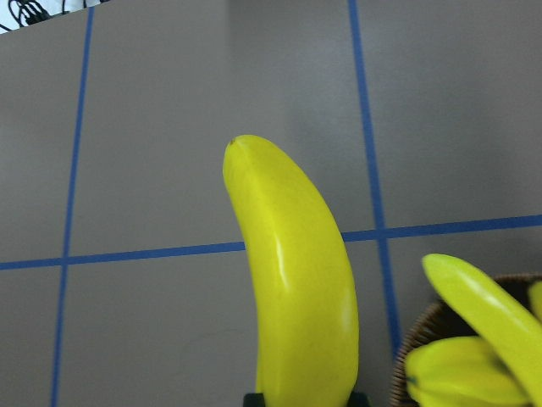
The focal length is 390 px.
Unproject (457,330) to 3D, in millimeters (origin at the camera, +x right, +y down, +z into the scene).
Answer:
(158, 108, 330)

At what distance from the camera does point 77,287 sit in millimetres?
494

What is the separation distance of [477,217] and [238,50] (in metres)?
0.350

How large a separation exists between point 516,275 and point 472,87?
0.199m

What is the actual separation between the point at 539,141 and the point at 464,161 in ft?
0.233

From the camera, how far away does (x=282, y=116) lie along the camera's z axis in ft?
1.541

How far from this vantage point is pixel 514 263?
0.361 meters

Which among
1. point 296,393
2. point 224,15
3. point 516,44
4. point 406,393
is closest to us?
point 296,393

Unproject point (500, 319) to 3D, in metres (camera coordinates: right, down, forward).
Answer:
(0.162, 0.082, 0.274)

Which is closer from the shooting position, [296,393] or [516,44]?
[296,393]

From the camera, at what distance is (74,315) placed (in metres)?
0.485

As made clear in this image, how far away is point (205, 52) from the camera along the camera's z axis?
20.79 inches

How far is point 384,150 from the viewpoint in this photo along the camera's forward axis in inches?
16.65

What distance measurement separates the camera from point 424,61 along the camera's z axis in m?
0.435

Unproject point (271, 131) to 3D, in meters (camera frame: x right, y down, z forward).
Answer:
(0.000, -0.085, 0.469)

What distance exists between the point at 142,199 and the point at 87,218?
0.084 m

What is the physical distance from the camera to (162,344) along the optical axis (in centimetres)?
44.2

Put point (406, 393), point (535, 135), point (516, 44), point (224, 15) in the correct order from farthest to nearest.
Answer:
point (224, 15) > point (516, 44) > point (535, 135) > point (406, 393)

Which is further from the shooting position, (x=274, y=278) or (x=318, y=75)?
(x=318, y=75)

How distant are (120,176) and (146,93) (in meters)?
0.121

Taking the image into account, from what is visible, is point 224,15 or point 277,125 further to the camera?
point 224,15

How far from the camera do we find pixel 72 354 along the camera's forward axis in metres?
0.472

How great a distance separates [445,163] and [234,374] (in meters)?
0.310
